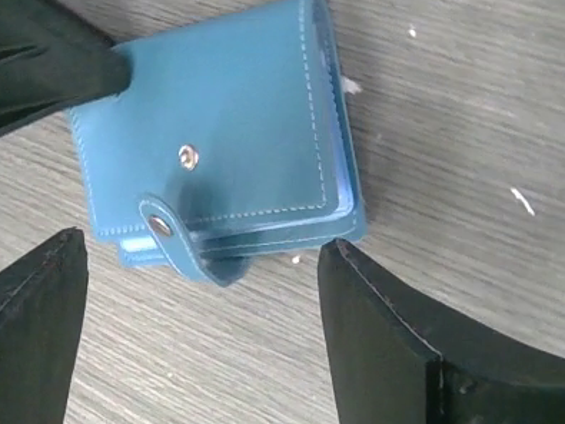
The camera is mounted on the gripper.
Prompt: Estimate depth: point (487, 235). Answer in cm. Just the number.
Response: 20.3

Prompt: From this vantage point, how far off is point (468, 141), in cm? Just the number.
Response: 19.8

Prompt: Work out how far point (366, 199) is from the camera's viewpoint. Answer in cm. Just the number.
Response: 21.3

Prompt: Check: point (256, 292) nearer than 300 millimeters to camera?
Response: Yes.

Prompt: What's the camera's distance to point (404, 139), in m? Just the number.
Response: 0.204

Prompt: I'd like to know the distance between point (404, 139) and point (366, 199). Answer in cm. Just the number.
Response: 2.4

